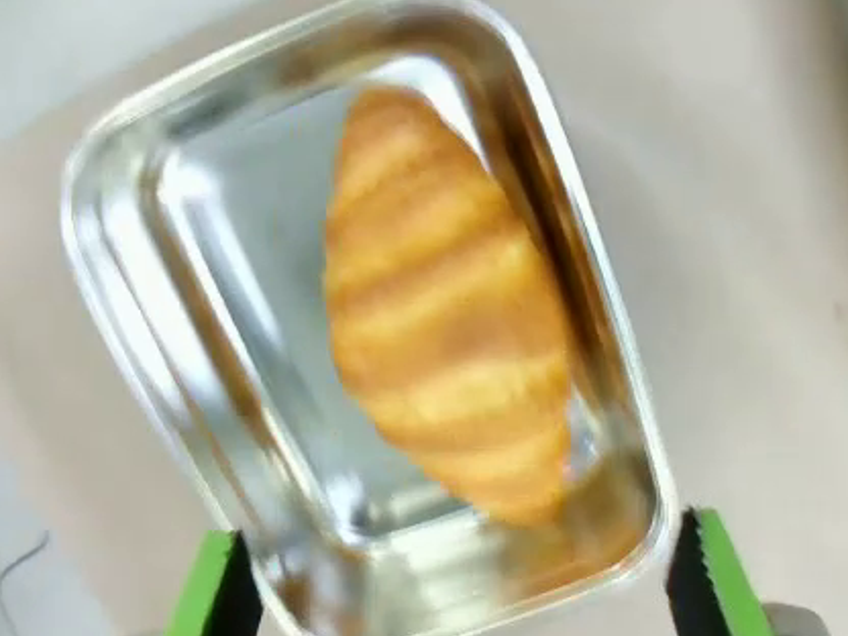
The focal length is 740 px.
Set the gripper width for the container @ [196, 192]: how wide is it? Tell me briefly.
Answer:
About 12.8 centimetres, judging by the image.
